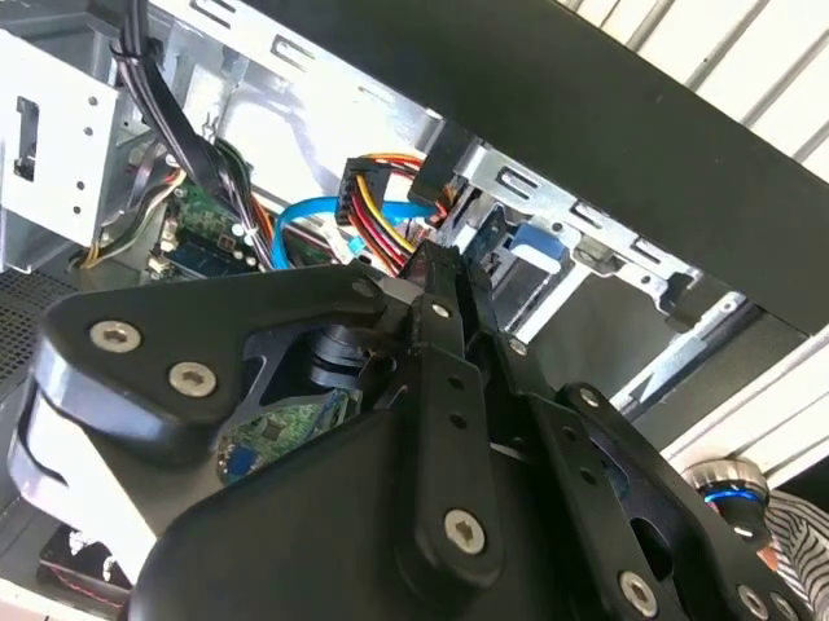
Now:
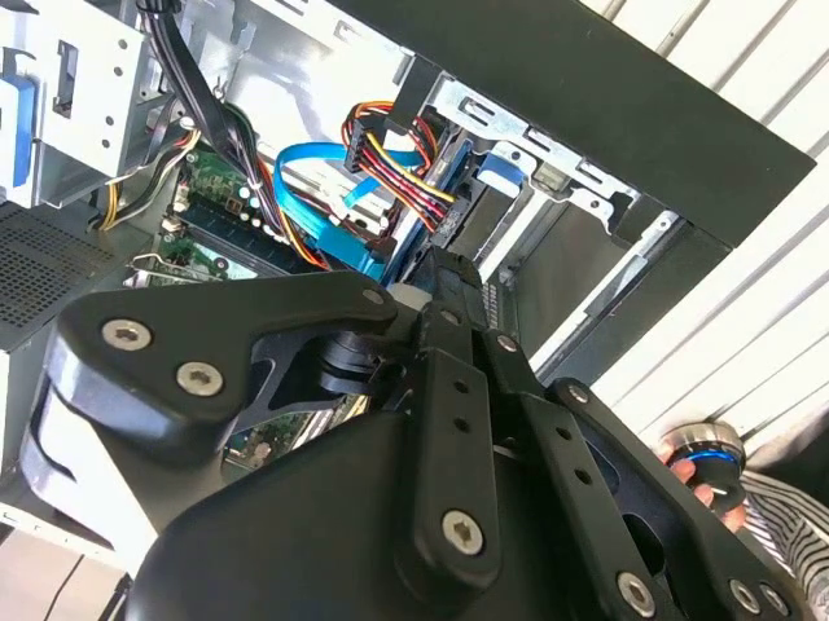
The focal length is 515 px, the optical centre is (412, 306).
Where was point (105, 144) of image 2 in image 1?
[77, 210]
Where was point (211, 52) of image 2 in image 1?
[199, 87]
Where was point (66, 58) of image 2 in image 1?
[27, 116]
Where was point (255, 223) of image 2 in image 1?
[250, 261]
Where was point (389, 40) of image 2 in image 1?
[412, 103]
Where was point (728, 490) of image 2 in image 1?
[754, 533]
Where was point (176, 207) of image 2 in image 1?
[164, 246]
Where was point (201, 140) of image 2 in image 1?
[190, 173]
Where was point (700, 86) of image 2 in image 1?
[784, 157]
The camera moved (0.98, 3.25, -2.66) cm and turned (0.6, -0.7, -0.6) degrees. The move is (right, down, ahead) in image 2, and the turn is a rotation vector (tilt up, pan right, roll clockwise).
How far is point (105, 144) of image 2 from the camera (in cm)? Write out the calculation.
Same point in image 1: (77, 210)
Lens distortion: small
Corrected for the turn = (77, 210) rotated by (-0.6, 0.7, 0.6) degrees = (87, 213)
Disparity in y = 213 - 144 = 69 px
Pixels from centre = 213 - 306 = -93 px
Depth = (focal length * move down - pixels from centre * move ahead) / disparity = (515 * 3.25 - (-93) * (-2.66)) / 69 = (1673.75 - 247.38) / 69 = 1426.37 / 69 = 20.7 cm
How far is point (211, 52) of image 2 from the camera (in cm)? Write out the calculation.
Same point in image 1: (199, 87)
Lens distortion: small
Corrected for the turn = (199, 87) rotated by (-0.6, 0.7, 0.6) degrees = (209, 92)
Disparity in y = 92 - 52 = 40 px
Pixels from centre = 92 - 306 = -214 px
Depth = (focal length * move down - pixels from centre * move ahead) / disparity = (515 * 3.25 - (-214) * (-2.66)) / 40 = (1673.75 - 569.24) / 40 = 1104.51 / 40 = 27.6 cm
